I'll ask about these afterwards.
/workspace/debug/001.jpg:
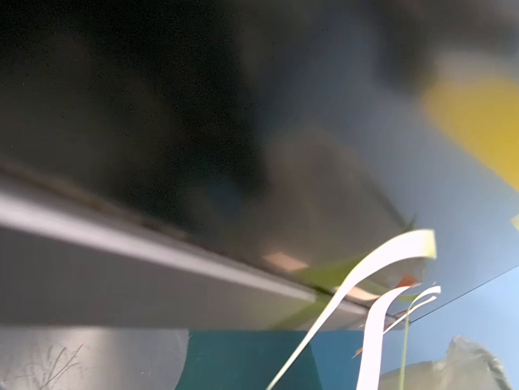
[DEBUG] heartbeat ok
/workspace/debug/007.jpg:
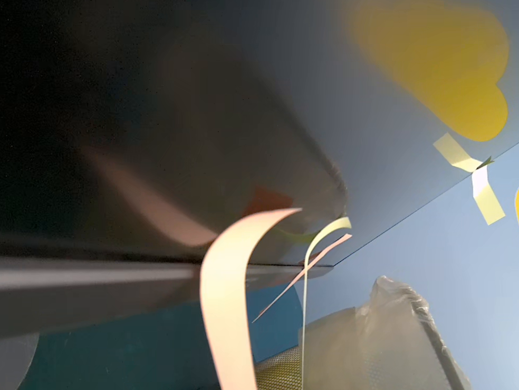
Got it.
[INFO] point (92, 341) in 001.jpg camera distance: 23 centimetres
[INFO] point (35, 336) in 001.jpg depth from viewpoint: 20 centimetres
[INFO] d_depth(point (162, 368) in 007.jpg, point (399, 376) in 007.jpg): 10 centimetres
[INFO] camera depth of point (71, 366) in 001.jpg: 22 centimetres
